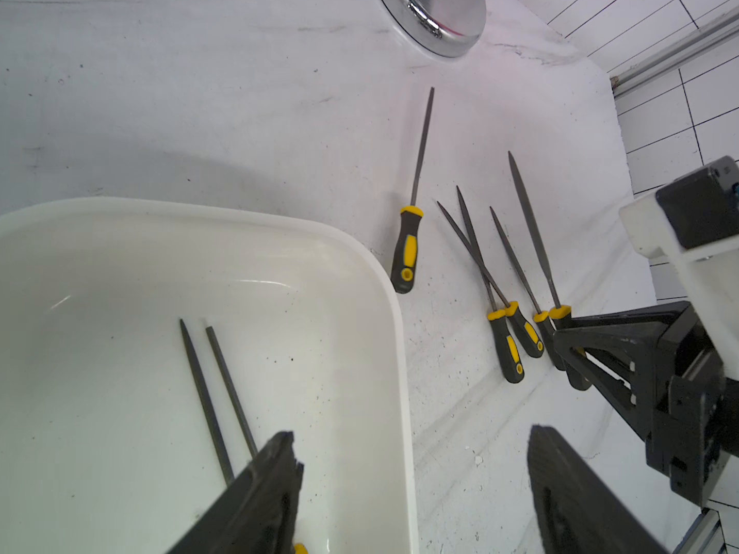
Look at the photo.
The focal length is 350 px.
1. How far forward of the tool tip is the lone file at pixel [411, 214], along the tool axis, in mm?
Approximately 202 mm.
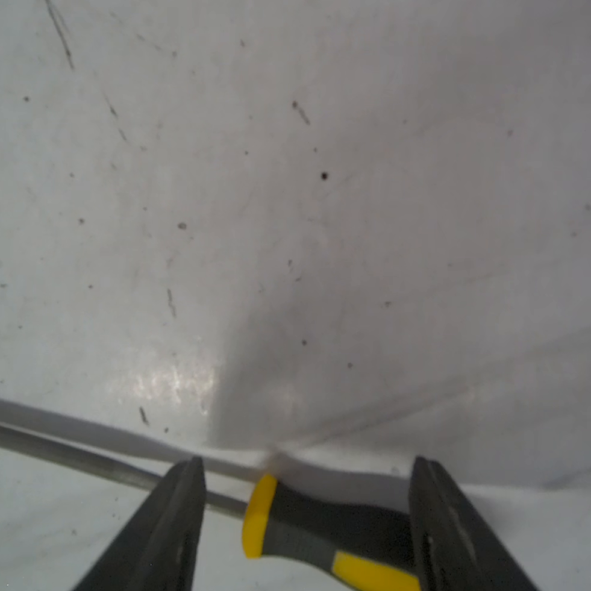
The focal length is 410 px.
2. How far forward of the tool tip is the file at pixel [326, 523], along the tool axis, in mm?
Approximately 8 mm.
